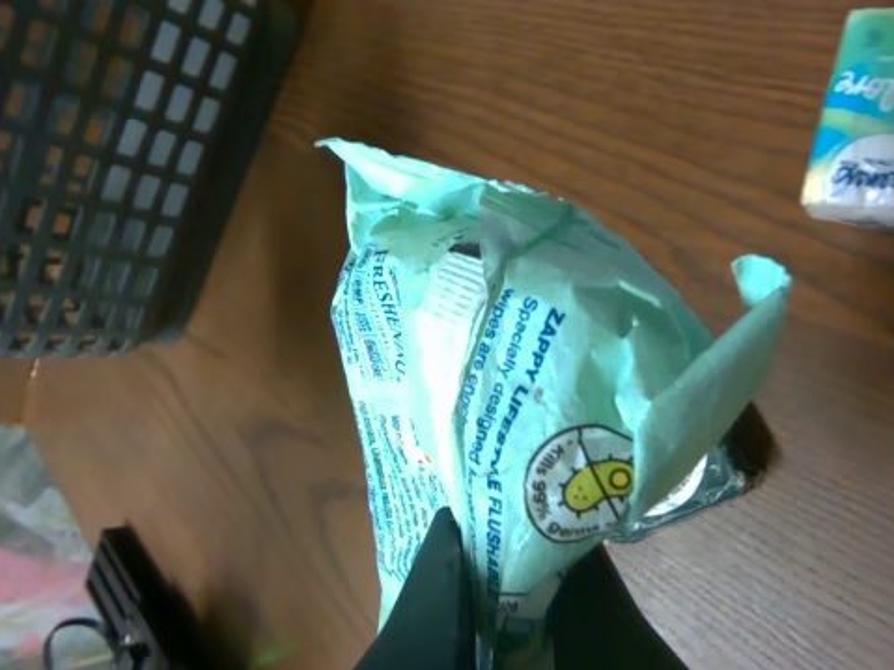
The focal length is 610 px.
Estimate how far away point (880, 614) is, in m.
0.214
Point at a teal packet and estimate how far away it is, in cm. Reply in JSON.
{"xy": [549, 390], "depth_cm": 6.4}
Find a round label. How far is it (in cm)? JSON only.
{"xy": [579, 482], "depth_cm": 6.4}
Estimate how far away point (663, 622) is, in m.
0.259
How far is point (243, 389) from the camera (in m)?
0.478
